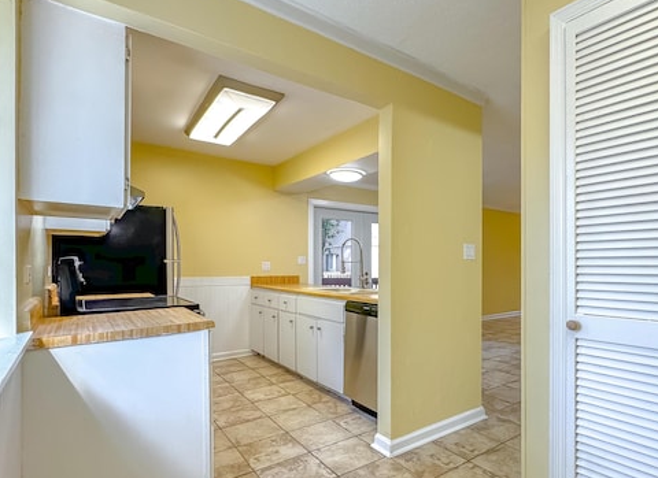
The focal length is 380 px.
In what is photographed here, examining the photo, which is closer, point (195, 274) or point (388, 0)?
point (388, 0)

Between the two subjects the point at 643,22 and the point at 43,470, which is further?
the point at 43,470

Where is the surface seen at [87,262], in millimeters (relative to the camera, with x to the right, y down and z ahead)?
(-1811, 188, 3109)

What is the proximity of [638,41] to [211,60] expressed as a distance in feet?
7.00

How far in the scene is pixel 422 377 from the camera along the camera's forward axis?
92.2 inches

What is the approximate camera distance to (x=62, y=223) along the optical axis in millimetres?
2302

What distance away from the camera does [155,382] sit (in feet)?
5.33

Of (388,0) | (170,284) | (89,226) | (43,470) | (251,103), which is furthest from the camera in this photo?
(170,284)

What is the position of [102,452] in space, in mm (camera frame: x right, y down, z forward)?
(-858, 823, 1525)

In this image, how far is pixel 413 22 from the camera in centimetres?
199

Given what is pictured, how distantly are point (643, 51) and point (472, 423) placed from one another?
2365 mm

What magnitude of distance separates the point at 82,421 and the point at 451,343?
79.4 inches

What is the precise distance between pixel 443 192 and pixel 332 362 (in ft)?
5.32

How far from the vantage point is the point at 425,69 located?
241cm

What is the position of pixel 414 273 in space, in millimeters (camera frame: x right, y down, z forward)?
(545, 218, 2341)

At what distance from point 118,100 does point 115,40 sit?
0.24 metres

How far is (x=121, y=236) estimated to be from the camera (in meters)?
3.30

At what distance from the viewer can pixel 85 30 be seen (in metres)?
1.67

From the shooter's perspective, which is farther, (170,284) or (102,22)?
(170,284)

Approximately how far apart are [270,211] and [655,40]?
410 cm

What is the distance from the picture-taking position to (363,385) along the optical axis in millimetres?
2724

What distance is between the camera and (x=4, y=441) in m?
1.17

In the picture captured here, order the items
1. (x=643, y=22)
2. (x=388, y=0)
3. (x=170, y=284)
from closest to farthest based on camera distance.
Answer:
(x=643, y=22), (x=388, y=0), (x=170, y=284)
